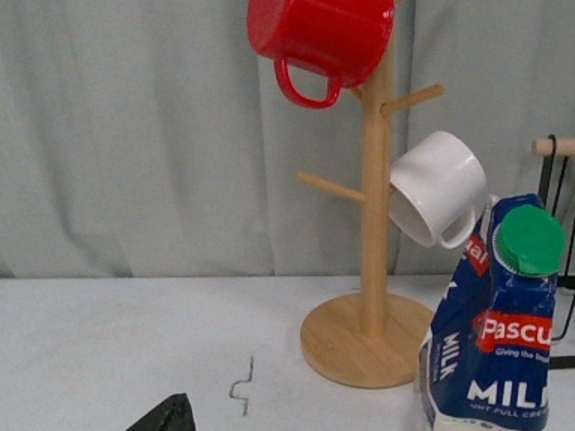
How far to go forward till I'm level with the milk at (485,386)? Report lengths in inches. I'd say 5.5 inches.
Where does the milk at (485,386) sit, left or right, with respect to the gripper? Right.
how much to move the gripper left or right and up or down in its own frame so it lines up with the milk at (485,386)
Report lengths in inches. Move the gripper 1.8 inches to the right and 4.6 inches down.
